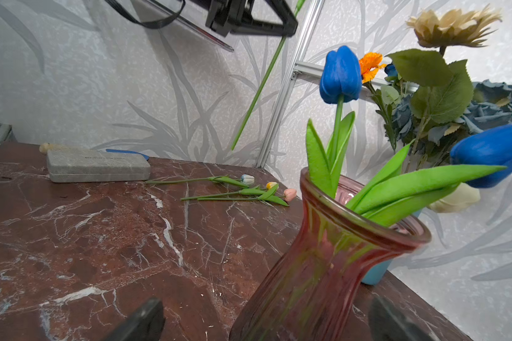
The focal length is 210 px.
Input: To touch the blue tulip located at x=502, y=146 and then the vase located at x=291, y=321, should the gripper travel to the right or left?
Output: left
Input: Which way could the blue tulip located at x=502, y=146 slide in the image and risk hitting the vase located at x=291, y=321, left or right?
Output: left
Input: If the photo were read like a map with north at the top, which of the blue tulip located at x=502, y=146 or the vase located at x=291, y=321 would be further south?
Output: the vase
